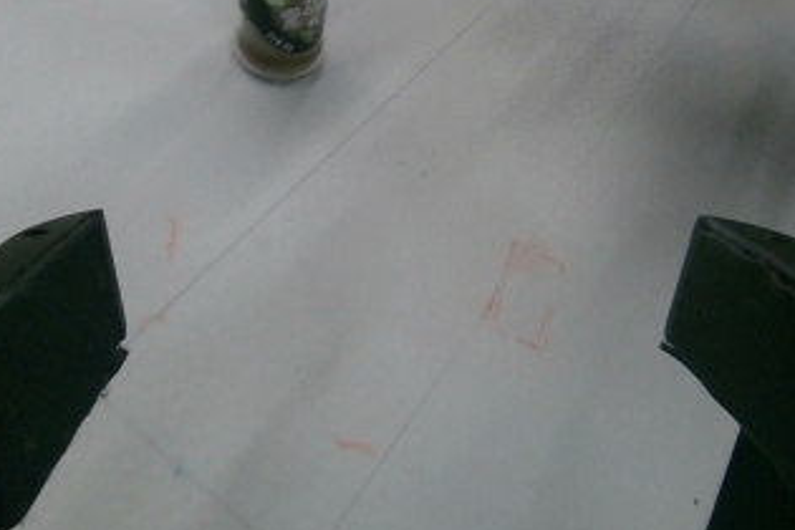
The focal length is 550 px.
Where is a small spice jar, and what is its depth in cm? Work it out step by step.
Location: (283, 3)
Opposite edges: (240, 26), (320, 32)
Size in pixels = √((320 - 240)² + (32 - 26)²) = 80 px
Real size ≈ 3.4 cm
Depth = focal length · real size / size in pixels = 550 · 3.4 / 80 = 23.4 cm
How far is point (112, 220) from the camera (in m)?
0.203
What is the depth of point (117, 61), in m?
0.238
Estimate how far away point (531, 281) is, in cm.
22.7
